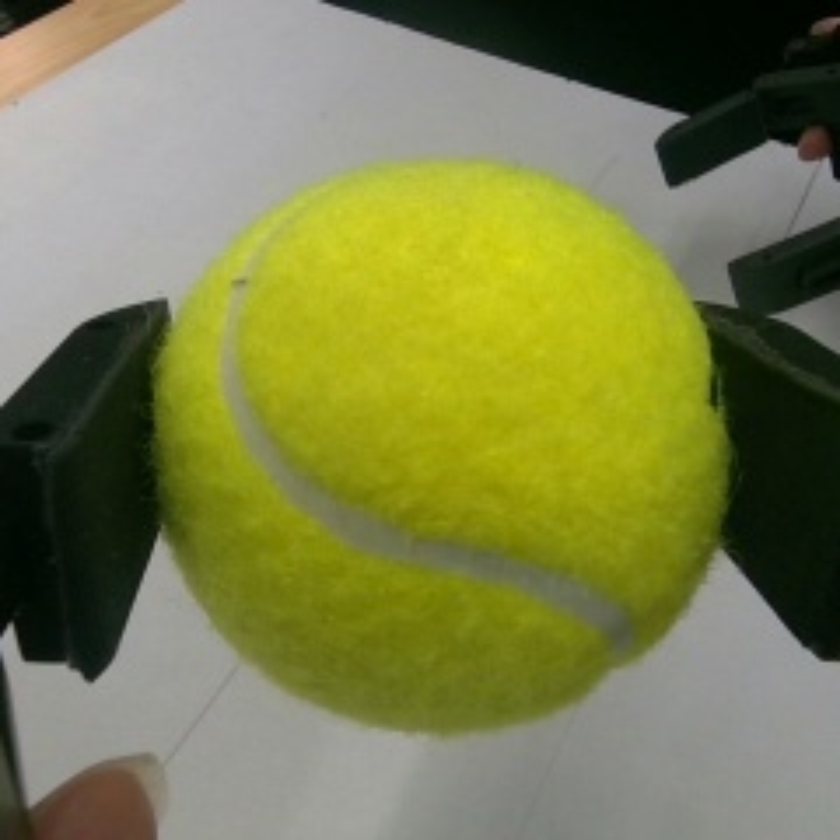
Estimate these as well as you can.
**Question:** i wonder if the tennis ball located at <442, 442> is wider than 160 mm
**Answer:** no

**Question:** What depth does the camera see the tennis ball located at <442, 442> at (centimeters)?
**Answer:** 7.8 cm

